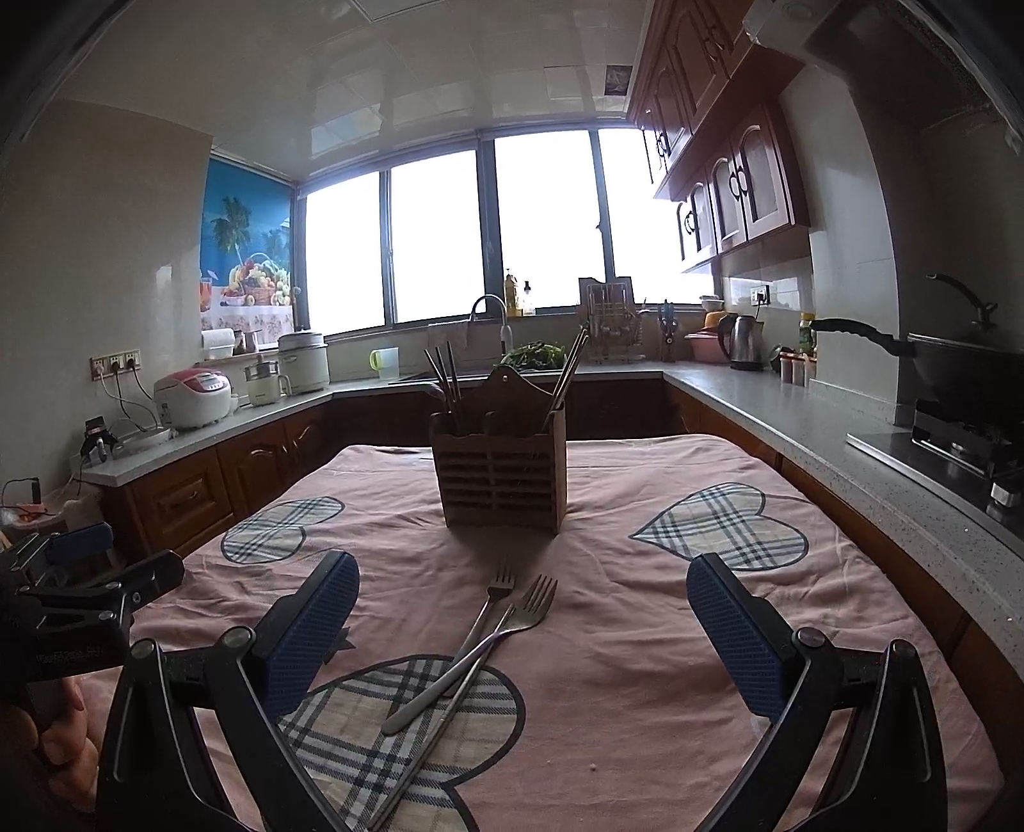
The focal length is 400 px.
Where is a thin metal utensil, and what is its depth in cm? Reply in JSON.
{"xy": [528, 614], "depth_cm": 30.7}
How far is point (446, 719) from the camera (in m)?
0.200
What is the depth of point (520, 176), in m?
1.997
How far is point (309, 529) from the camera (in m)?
0.457
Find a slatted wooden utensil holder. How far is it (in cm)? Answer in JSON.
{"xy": [496, 478], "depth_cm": 44.8}
